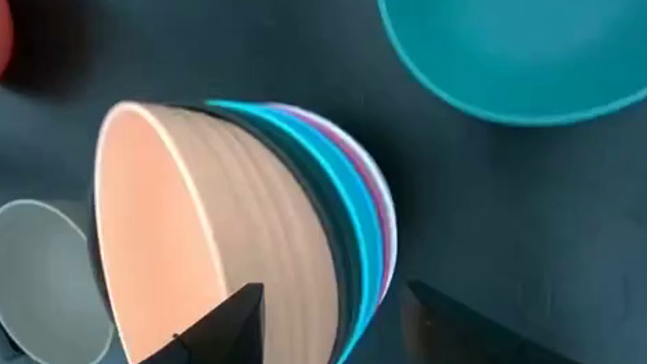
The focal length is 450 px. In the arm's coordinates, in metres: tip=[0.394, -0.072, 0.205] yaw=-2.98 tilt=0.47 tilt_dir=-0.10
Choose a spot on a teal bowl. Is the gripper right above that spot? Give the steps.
Teal bowl: at (541, 49)
Where the gripper would land: (446, 182)
Gap right in the image: about 0.045 m
Gap up in the image: about 0.078 m
Image right, in the arm's axes = (cos(yaw), sin(yaw)) = (cos(-2.98), sin(-2.98)) = (-0.987, -0.161)
Image up, in the arm's axes = (-sin(yaw), cos(yaw)) = (0.161, -0.987)
Move = gap right * image right + gap up * image up = 0.045 * (-0.987, -0.161) + 0.078 * (0.161, -0.987) = (-0.032, -0.084) m
Goal = tip + move = (0.394, -0.072) + (-0.032, -0.084) = (0.362, -0.156) m
Distance to move = sqrt((-0.032)^2 + (-0.084)^2) = 0.090 m
Lined up (within 0.02 m)? 0.090 >= 0.02, so no
